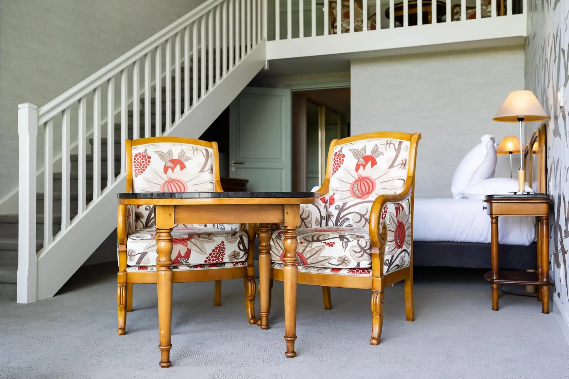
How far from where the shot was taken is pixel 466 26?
497cm

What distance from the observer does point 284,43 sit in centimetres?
558

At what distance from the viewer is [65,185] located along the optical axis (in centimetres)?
317

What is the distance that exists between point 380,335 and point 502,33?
3.92 metres

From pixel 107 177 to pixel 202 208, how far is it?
97.5 inches

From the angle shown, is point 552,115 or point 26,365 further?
point 552,115

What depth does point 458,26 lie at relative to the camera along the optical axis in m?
5.00

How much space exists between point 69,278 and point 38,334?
1.33 m

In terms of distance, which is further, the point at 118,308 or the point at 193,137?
the point at 193,137

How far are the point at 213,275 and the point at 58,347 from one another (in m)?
0.69

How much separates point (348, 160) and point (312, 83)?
13.2 ft

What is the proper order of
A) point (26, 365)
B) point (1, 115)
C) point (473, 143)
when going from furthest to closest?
point (473, 143), point (1, 115), point (26, 365)

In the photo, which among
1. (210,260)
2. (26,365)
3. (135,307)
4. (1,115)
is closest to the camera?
(26,365)

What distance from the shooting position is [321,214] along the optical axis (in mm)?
2639

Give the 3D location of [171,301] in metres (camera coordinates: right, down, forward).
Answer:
(-0.47, 0.47, 2.04)

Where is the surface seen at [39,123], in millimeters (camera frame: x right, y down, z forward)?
(-1502, -408, 3023)

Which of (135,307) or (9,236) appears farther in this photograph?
(9,236)

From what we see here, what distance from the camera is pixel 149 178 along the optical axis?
8.46ft

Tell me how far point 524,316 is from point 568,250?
0.56 metres

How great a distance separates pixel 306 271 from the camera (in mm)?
2143

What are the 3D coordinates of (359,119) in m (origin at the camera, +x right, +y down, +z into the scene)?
(0.88, -0.83, 5.83)

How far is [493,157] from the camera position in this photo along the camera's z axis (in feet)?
11.8

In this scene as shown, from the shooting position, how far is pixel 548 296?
2.74 m
